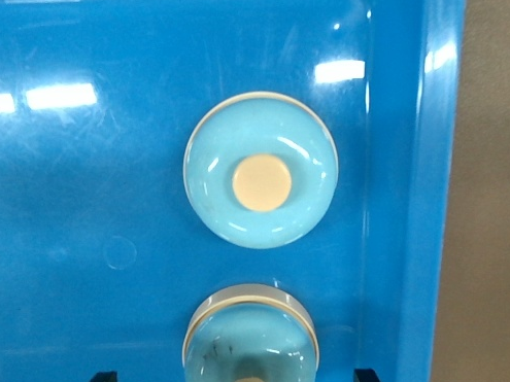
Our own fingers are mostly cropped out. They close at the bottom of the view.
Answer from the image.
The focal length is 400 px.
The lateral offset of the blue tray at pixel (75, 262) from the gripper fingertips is 76mm to the left.
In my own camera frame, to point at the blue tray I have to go up.
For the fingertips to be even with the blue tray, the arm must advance 28mm.
